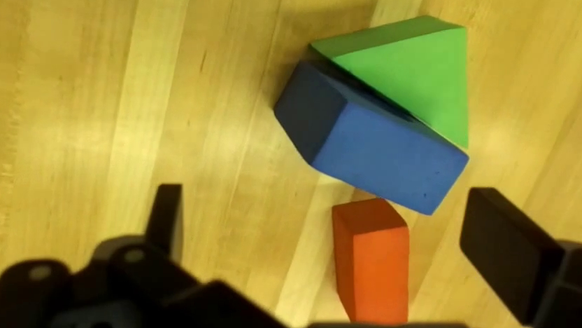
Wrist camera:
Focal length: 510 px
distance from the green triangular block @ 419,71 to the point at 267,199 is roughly 12.1cm
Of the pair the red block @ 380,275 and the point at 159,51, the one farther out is the red block @ 380,275.
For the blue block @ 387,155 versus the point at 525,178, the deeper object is the point at 525,178.
